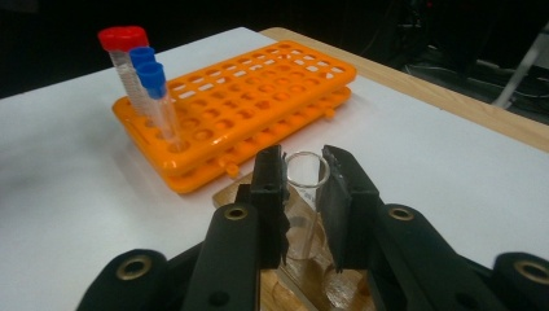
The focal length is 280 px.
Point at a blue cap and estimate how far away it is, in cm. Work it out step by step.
Position in the image: (149, 69)
Edges: (148, 62), (157, 99)
Size in the image = sqrt((157 - 148)^2 + (99 - 62)^2) = 38 px
Real size ≈ 2.3 cm
Depth = focal length * real size / size in the image = 280 * 2.3 / 38 = 16.9 cm
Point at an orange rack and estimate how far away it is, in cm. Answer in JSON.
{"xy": [250, 99], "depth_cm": 29.1}
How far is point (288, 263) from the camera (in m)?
0.10
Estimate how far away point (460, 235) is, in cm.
22.1
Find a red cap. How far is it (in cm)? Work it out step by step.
Position in the image: (119, 38)
Edges: (122, 28), (124, 51)
Size in the image = sqrt((124 - 122)^2 + (51 - 28)^2) = 23 px
Real size ≈ 1.7 cm
Depth = focal length * real size / size in the image = 280 * 1.7 / 23 = 20.7 cm
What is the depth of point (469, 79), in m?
1.67
